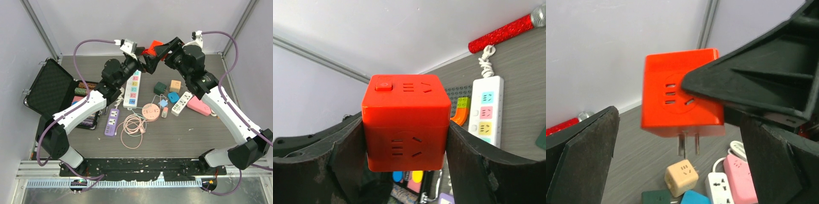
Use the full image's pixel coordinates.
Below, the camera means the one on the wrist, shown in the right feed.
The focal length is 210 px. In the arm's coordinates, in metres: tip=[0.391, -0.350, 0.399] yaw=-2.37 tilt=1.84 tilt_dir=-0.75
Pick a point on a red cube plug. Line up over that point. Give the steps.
Red cube plug: pixel (680, 95)
Spot straight below the gripper: (680, 115)
Error right in the picture ~ -0.003 m
Error up in the picture ~ 0.006 m
Picture right, in the arm's axes = (cos(yaw), sin(yaw)) = (cos(-2.37), sin(-2.37)) = (-0.717, -0.697)
Picture up, in the arm's axes = (-sin(yaw), cos(yaw)) = (0.697, -0.717)
Move = error right * picture right + error up * picture up = -0.003 * (-0.717, -0.697) + 0.006 * (0.697, -0.717) = (0.006, -0.002) m
Goal = tip + move = (0.391, -0.350) + (0.006, -0.002) = (0.397, -0.352) m
Distance to move = sqrt(0.006**2 + (-0.002)**2) = 0.006 m
Lined up before moving (within 0.02 m)? 0.006 < 0.02, so yes
